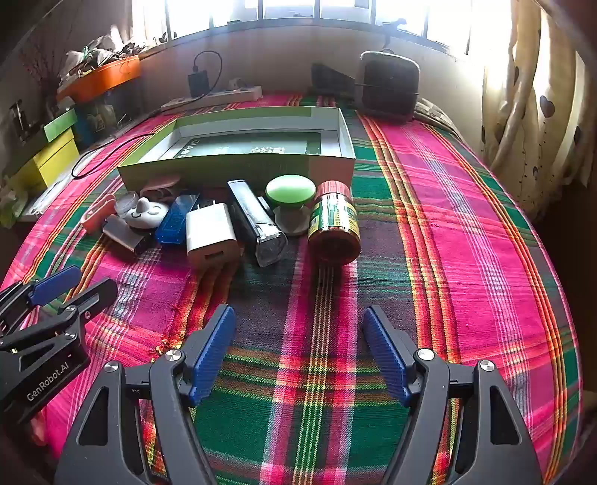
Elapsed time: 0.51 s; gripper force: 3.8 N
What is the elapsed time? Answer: 0.51 s
distance from the red-capped bottle at (334, 224) to the spot at (211, 235)? Tell me briefly. Answer: 75 millimeters
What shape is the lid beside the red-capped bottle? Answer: The lid is round.
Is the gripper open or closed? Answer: It's open.
Please determine whether the open green box at (239, 164) is closer to the camera than the green knob at (290, 192). Answer yes or no. Answer: No
The spot at (211, 235) vs the pink-and-green plaid cloth at (448, 224): is the first one nearer the camera? Answer yes or no. Answer: Yes
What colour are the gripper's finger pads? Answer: Blue.
